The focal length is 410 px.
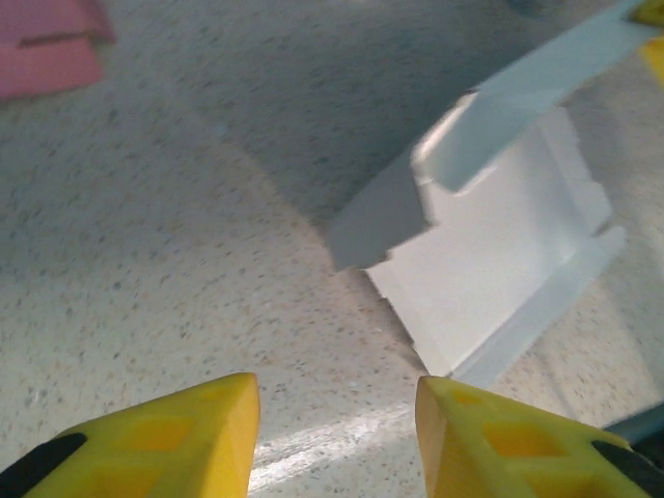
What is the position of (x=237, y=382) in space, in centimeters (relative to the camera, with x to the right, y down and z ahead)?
(-2.0, 2.8, 8.3)

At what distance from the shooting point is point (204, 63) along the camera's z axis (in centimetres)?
26.9

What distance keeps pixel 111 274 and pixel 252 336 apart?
9.2 centimetres

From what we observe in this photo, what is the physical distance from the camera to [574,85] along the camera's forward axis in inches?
5.18

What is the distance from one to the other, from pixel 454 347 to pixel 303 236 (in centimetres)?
14.2

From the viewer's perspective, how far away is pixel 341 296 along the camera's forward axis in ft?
0.920

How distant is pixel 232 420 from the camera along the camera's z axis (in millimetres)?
73

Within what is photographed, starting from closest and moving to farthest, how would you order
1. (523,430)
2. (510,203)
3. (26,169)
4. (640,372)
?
(523,430) < (26,169) < (510,203) < (640,372)

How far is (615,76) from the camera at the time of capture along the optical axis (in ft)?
1.312

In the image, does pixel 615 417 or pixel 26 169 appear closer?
pixel 26 169

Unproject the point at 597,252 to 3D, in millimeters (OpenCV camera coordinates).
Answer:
(241, 4, 364)

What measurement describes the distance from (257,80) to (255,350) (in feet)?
0.599

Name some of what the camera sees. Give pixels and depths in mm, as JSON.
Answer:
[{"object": "box", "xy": [498, 260], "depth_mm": 327}]

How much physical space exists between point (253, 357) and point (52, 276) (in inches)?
4.90

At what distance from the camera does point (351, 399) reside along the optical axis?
27.4 cm

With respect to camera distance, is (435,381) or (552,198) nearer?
(435,381)

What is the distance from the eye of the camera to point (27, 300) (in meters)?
0.221

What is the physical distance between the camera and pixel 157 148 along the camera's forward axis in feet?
0.828
